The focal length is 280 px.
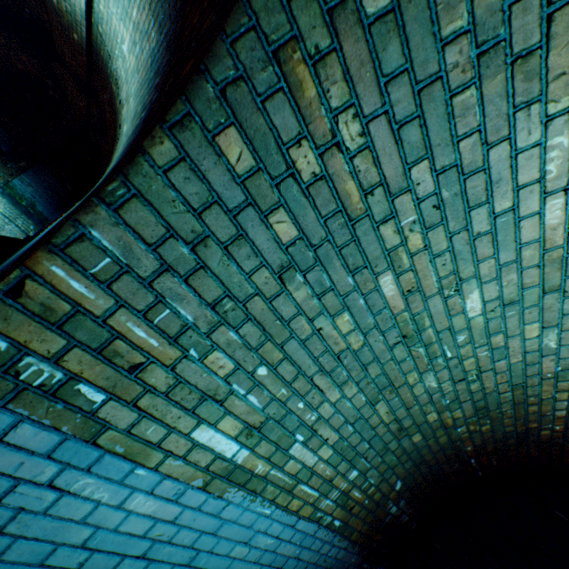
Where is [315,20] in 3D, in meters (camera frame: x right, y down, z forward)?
(0.09, -0.74, 0.80)

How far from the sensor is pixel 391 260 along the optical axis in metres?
1.31

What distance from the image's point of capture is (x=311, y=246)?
46.1 inches

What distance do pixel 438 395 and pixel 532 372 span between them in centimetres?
65

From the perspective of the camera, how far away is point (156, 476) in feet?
4.03

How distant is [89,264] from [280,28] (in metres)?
0.88

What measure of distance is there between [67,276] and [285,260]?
730 mm

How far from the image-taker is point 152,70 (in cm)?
247

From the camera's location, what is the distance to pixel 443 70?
2.97 ft

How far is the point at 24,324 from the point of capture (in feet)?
2.74

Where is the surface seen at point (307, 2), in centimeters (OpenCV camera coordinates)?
(6, -77, 78)

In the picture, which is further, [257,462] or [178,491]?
[257,462]

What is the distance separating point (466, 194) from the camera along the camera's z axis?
1164 mm

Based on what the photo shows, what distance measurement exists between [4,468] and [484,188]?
199 cm

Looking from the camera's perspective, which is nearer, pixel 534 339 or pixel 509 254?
pixel 509 254

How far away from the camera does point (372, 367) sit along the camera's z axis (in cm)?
169

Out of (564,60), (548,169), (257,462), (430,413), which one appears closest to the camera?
(564,60)

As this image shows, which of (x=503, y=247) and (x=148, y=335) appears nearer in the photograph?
(x=148, y=335)

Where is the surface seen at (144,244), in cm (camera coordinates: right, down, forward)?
(-45, -13, 92)

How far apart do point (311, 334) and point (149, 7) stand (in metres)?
3.22

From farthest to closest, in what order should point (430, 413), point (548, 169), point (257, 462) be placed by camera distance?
point (430, 413) > point (257, 462) > point (548, 169)

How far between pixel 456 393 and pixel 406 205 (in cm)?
164

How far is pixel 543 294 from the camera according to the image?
1513 mm
